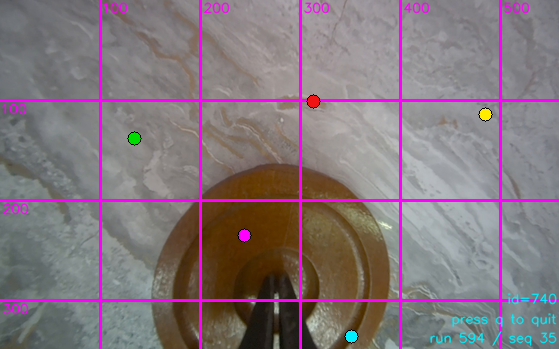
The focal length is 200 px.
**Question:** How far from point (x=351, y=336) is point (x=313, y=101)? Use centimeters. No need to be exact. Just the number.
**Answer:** 11

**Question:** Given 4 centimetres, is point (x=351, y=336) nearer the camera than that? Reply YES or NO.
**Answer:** NO.

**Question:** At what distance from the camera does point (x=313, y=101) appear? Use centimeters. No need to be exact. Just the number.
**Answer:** 9

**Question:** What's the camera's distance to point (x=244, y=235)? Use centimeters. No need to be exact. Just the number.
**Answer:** 9

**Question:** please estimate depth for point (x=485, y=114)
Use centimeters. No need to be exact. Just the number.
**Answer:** 11

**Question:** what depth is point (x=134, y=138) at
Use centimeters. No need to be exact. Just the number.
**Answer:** 9

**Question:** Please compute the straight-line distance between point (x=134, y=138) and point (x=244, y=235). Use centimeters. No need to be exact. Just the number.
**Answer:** 6

